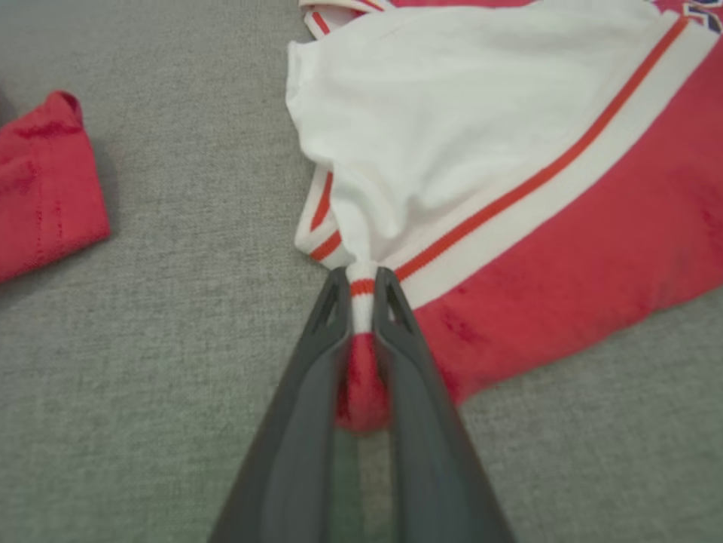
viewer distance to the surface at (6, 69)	7 in
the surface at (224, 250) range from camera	4 in
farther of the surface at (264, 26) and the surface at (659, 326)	The surface at (264, 26)
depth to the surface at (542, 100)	5 in
